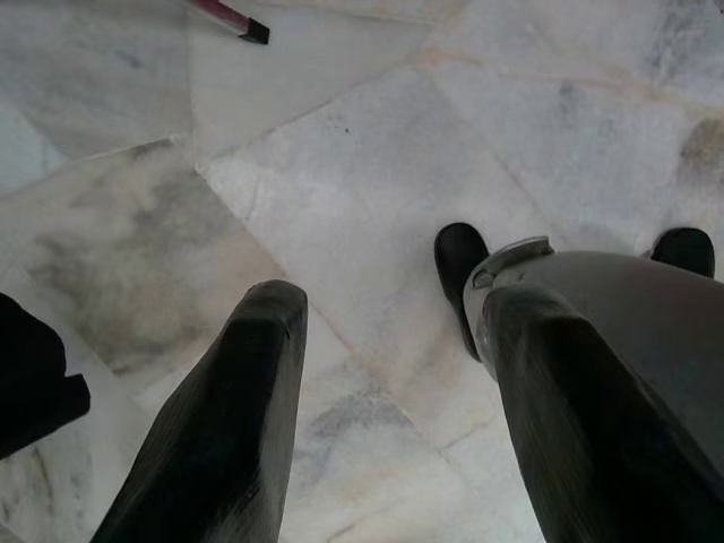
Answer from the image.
The spot at pixel (111,466) to the spot at pixel (55,263), how far? Use centimetres. Tell me briefly.
Close to 32 centimeters.

What's the depth to the spot at pixel (151,311)? Use centimetres. Tell me briefly.
Approximately 68 centimeters.

How far does the spot at pixel (308,58) lie from the point of view of this shot? Use centimetres. Answer in a sentence.
The depth is 61 centimeters.

What is the Euclidean distance between the spot at pixel (658,66) and the spot at pixel (433,32)? Use centimetres. Tell me briefly.
Roughly 29 centimeters in a straight line.

Can you tell how far the spot at pixel (458,265) is from the camera? Use centimetres. Answer in a sentence.
That's 61 centimeters.

Which is nearer to the camera, would you say: the spot at pixel (658,66) or the spot at pixel (111,466)? Tell me briefly.
The spot at pixel (658,66), by the look of it.

Tell me the distance from the camera to the spot at pixel (433,32). Use centimetres. Tell me briefly.
60 centimeters from the camera.

